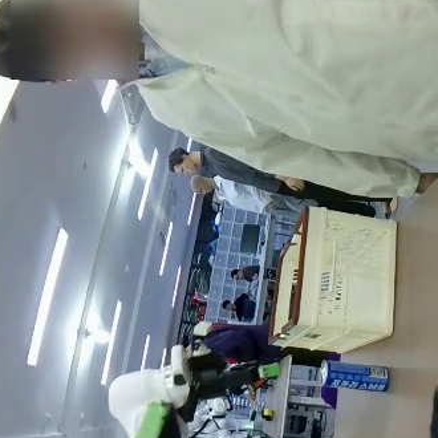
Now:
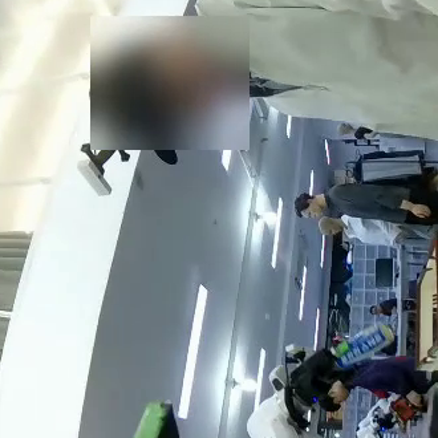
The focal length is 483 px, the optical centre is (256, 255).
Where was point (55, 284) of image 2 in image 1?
out of view
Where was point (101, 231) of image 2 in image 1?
out of view
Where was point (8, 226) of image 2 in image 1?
out of view
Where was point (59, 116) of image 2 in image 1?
out of view
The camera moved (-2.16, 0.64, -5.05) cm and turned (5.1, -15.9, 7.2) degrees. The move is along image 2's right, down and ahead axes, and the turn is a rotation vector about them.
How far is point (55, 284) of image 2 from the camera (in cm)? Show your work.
In image 1: out of view, so can't triangulate
Depth by eye ≈ 242.6 cm
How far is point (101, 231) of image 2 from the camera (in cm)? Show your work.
In image 1: out of view, so can't triangulate
Depth by eye ≈ 255.3 cm
